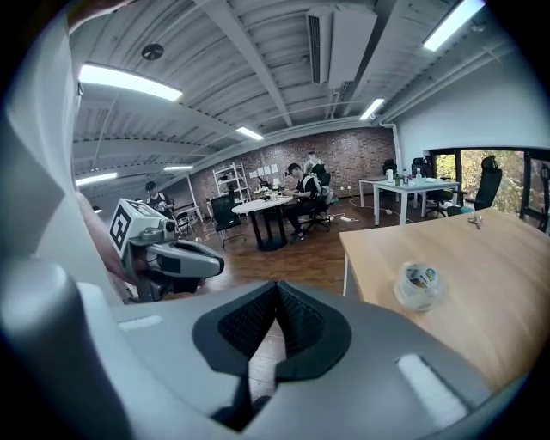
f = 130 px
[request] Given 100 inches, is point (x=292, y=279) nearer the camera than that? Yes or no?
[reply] Yes
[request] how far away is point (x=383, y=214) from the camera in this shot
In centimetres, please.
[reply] 225 centimetres
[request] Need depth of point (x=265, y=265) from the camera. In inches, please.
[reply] 64 inches
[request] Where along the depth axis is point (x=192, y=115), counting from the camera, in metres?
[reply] 2.00 metres
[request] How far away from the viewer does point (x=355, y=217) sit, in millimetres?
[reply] 2414 millimetres
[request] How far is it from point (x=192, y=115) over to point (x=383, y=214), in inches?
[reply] 177 inches
